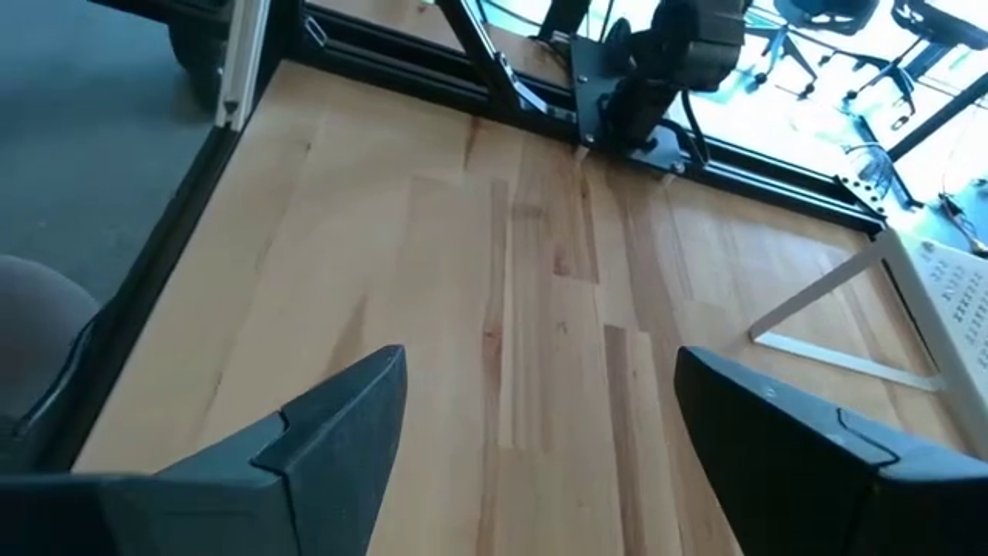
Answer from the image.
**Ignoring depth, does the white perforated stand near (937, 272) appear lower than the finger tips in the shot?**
No.

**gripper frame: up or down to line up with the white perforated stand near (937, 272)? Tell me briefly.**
Shift down.

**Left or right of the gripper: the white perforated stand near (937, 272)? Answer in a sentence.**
The white perforated stand near (937, 272) is positioned to the gripper's right.

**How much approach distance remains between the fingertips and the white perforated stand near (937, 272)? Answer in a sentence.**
The remaining forward travel before the fingers are even with the white perforated stand near (937, 272) is 22.5cm.

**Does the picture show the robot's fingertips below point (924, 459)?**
No.

